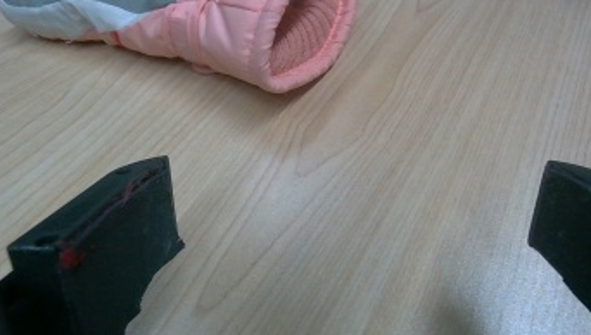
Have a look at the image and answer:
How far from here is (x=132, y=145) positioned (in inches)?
6.54

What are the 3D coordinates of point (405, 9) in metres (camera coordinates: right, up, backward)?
(0.063, 0.090, -0.208)

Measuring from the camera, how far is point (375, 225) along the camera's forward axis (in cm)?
13.1

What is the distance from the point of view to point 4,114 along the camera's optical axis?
0.614 ft

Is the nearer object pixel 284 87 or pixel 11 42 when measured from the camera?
pixel 284 87

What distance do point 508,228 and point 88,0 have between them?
21.4 centimetres

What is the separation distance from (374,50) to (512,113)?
73mm

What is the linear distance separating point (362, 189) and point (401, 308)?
0.045 m

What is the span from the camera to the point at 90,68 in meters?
0.204

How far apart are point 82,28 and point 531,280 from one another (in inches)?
9.30

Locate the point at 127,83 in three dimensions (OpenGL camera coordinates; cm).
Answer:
(-8.4, 4.2, -19.3)

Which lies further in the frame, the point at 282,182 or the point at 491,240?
the point at 282,182

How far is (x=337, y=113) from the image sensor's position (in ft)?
0.542

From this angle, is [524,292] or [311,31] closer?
[524,292]

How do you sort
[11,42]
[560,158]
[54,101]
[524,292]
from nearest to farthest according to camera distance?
[524,292] → [560,158] → [54,101] → [11,42]

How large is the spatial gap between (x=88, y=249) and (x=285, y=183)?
3.46 inches

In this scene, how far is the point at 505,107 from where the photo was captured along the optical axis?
0.157 metres

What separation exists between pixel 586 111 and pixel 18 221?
0.766 ft

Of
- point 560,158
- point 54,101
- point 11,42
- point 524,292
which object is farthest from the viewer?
point 11,42

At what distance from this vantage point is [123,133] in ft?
0.561

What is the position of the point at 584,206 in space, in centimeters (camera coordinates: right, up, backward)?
(5.7, -0.8, -7.1)

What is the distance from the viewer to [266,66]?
0.499ft

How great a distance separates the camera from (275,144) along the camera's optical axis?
158mm
